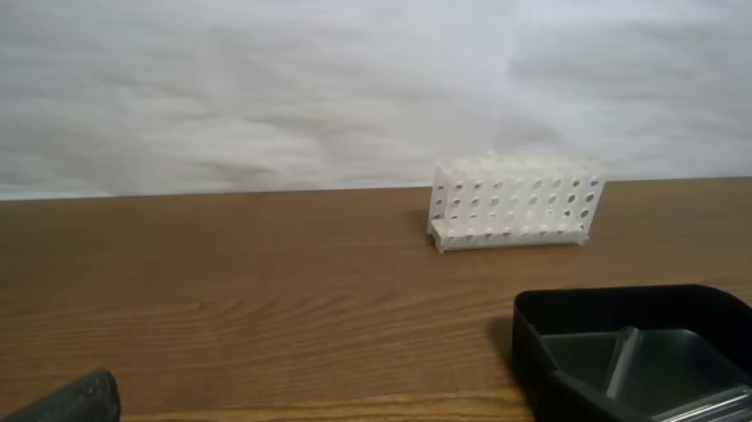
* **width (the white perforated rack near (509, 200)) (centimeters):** 9.9
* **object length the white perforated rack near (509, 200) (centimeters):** 18.3
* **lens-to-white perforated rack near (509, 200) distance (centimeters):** 46.2
